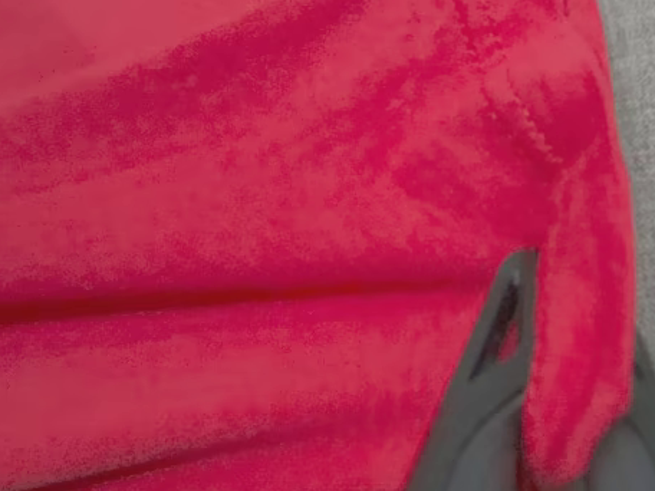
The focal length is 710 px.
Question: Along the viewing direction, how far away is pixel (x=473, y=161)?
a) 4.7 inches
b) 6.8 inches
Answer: a)

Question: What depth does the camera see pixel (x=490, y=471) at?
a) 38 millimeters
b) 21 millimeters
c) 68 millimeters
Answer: c)

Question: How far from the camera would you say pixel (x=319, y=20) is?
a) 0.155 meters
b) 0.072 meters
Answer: a)

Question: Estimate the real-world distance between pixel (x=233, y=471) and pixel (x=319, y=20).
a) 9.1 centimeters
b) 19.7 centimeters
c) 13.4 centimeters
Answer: a)

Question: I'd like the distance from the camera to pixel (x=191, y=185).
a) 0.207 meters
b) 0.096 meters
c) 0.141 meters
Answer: c)

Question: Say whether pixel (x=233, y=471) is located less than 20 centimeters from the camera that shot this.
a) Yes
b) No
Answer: a)

